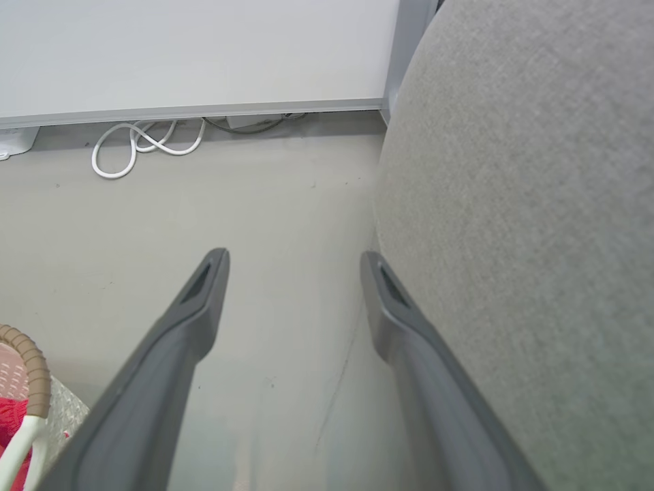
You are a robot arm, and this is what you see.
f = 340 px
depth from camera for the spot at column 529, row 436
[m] About 0.110 m.
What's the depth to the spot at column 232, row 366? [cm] I'd estimate 34.5 cm.
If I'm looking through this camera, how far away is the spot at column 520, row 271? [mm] That's 119 mm.
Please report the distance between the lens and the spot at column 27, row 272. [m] The depth is 0.399 m.
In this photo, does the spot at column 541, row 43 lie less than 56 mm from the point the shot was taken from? no
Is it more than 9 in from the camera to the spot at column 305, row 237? yes
